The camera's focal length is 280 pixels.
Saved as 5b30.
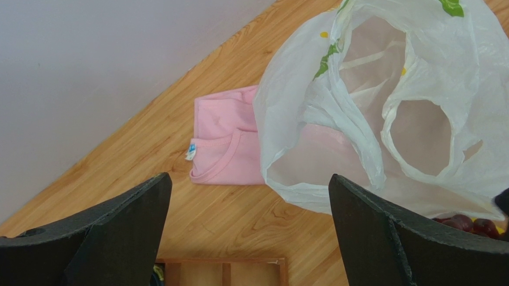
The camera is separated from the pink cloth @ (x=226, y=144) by 488 millimetres.
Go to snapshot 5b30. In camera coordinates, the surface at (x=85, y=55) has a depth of 421 millimetres.
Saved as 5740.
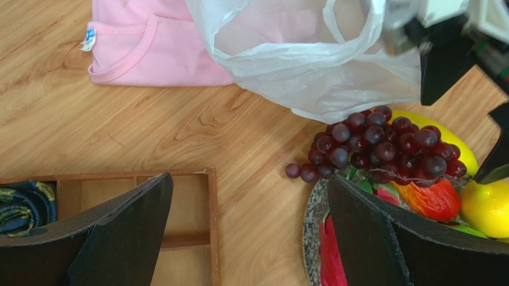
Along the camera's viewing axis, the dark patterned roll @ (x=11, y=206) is 299 millimetres out.
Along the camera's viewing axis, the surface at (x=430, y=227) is 81 millimetres out.
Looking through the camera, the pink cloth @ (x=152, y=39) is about 371 millimetres away.
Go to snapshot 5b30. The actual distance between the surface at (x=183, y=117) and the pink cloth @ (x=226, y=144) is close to 118 millimetres.
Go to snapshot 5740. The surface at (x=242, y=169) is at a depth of 374 millimetres.
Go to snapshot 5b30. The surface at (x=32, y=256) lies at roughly 54 millimetres from the camera.
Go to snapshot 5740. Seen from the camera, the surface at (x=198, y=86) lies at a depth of 386 millimetres.
